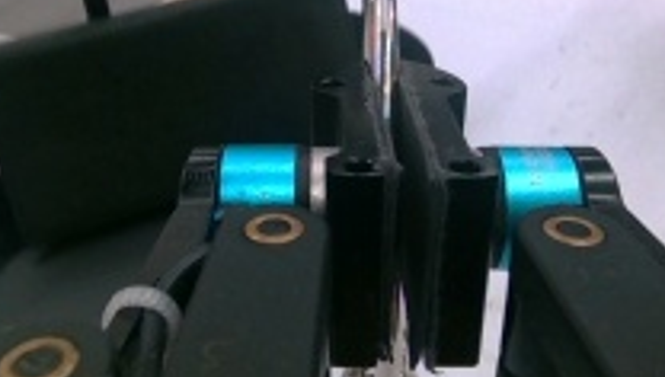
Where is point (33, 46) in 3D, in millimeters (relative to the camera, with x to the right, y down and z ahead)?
(-139, -66, 313)

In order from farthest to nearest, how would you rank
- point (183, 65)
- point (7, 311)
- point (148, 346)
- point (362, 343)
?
point (183, 65) > point (7, 311) > point (362, 343) > point (148, 346)

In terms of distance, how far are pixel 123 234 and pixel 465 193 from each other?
0.935 ft

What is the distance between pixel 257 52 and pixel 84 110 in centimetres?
8.8

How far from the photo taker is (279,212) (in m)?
0.077

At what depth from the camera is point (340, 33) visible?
1.174ft

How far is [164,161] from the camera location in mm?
341

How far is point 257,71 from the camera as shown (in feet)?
1.142

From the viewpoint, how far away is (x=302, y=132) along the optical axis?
1.179 feet

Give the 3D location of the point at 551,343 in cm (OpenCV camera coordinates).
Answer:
(2.1, 1.4, 6.8)

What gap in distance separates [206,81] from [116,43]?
46 millimetres

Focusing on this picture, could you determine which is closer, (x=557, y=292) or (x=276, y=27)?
(x=557, y=292)

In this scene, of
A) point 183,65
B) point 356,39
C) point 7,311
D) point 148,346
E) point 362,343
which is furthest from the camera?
point 356,39

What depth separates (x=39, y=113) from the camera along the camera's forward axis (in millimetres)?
318

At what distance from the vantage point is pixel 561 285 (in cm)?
6.6

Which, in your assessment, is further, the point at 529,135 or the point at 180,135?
the point at 529,135

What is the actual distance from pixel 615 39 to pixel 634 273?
418 millimetres

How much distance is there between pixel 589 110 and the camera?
38.8 centimetres

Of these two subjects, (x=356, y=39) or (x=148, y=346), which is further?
(x=356, y=39)

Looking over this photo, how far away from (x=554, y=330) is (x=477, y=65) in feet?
1.260

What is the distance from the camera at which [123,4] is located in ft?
6.588

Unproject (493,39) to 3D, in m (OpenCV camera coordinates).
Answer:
(0.107, -0.099, 0.454)
